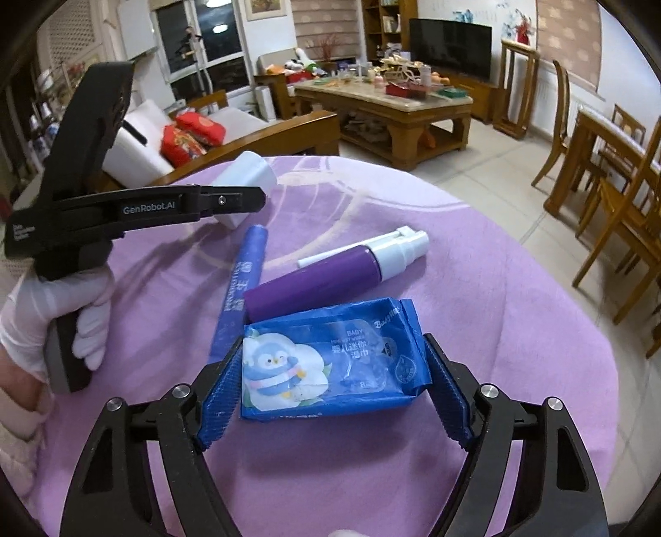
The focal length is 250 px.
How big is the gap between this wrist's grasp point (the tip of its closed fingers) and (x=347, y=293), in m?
0.029

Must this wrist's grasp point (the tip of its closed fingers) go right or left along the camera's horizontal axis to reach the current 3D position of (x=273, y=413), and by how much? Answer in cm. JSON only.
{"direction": "left", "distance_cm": 2.4}

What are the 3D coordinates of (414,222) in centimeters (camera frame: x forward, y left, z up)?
(16.5, -5.7, 3.8)

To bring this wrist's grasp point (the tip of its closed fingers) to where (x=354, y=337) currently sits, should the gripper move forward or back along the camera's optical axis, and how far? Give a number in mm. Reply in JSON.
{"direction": "back", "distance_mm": 24}

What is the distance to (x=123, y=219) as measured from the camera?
0.097 meters

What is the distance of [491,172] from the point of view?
4.879 feet

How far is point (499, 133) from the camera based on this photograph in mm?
1963

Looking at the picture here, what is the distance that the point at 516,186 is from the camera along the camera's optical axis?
4.528 feet

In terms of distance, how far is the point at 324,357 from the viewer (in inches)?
3.98

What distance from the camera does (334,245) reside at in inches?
6.49

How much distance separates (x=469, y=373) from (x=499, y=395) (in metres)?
0.016

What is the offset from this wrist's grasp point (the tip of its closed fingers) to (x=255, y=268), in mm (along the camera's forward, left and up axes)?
(24, 48, 42)

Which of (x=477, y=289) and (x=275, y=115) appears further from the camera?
(x=275, y=115)

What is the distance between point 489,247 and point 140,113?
1693 mm

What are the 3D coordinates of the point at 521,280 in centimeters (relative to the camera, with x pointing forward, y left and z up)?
(12.6, -11.7, -0.2)

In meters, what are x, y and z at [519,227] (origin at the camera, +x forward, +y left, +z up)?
(1.151, -1.074, 0.286)

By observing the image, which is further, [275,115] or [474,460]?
[275,115]

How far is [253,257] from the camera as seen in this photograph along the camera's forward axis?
15.7cm

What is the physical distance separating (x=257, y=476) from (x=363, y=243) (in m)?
0.134

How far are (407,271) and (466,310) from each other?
4.1cm

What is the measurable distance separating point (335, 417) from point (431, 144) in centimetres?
185.8

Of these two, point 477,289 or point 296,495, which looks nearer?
point 296,495

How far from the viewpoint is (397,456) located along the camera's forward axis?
0.089m

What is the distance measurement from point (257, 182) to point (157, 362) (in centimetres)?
14.8

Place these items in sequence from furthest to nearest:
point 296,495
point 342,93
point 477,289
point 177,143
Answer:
1. point 342,93
2. point 177,143
3. point 477,289
4. point 296,495

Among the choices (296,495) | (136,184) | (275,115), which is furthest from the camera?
(275,115)

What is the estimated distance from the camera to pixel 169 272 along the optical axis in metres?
0.173
